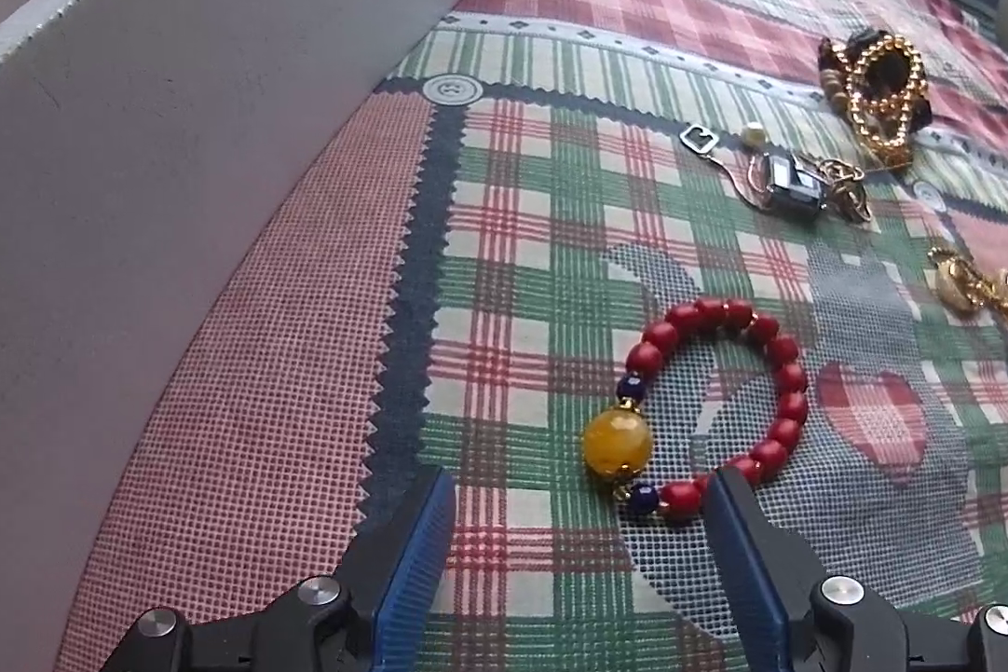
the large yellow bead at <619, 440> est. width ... 17 mm
